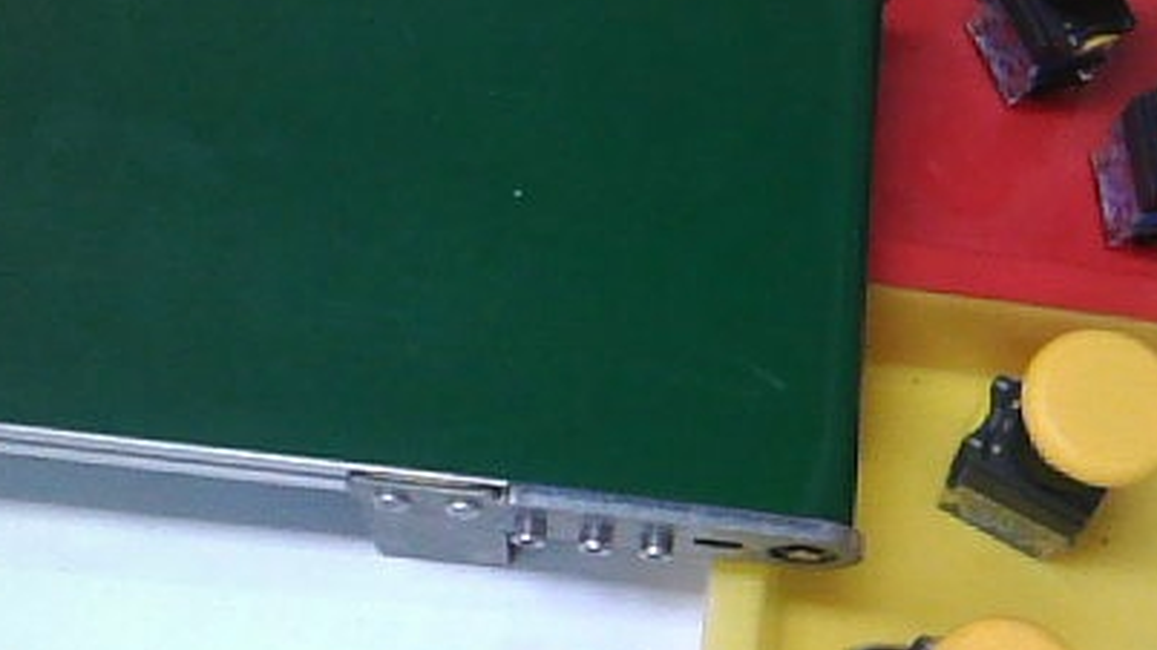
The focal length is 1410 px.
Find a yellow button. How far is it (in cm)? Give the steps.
Pixel: (1103, 401)
Edges: (1102, 332), (1102, 484)
Apparent size = 484 - 332 = 152 px
Real size ≈ 3.6 cm
Depth = focal length * real size / apparent size = 1410 * 3.6 / 152 = 33.4 cm
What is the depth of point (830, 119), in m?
0.346
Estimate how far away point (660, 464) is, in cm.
31.2
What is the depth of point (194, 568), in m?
0.361
